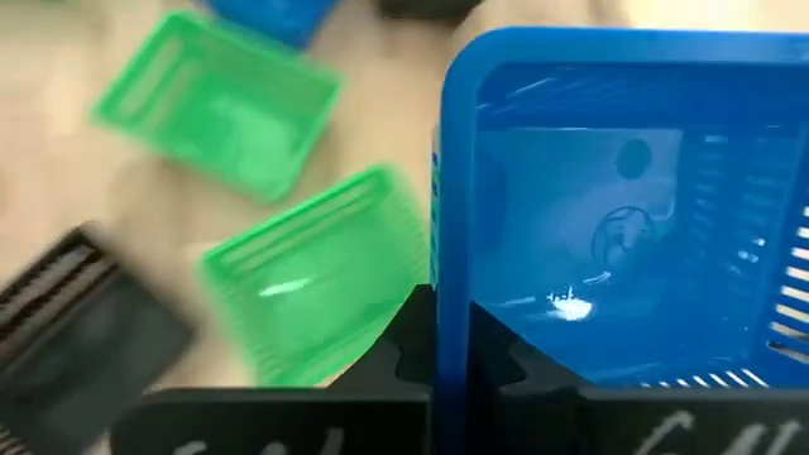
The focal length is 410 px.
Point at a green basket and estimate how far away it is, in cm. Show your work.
Position in the image: (218, 95)
Edge pixels: (187, 162), (251, 34)
Apparent span = sqrt((251 - 187)^2 + (162 - 34)^2) = 143 px
Real span: about 11.9 cm
Distance = focal length * real span / apparent span = 410 * 11.9 / 143 = 34.1 cm
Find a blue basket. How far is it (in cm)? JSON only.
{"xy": [622, 185], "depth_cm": 16.1}
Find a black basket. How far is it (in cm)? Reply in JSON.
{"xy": [94, 339], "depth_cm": 30.5}
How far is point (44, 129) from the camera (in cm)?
34.3
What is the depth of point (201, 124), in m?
0.36
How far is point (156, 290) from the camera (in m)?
0.32
